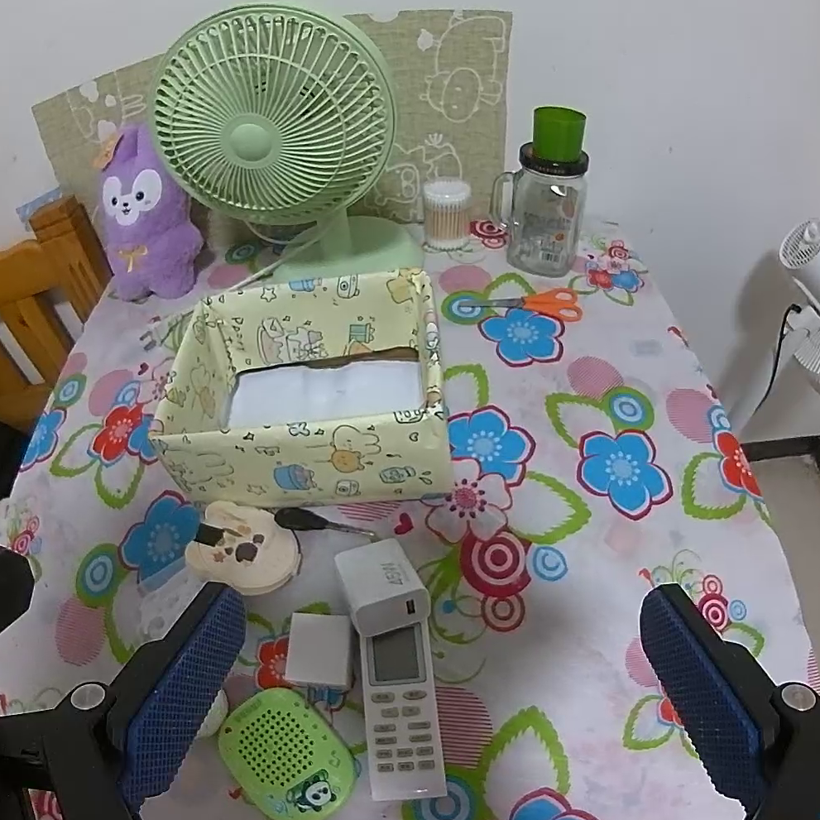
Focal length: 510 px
> Does the white charger block near (381, 576) fit in 2cm of space side to side? (Y/N)
N
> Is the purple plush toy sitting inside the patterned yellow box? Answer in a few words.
No, it's outside the box.
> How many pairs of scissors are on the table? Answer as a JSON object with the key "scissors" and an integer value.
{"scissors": 1}
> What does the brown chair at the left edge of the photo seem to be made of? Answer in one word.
Wood
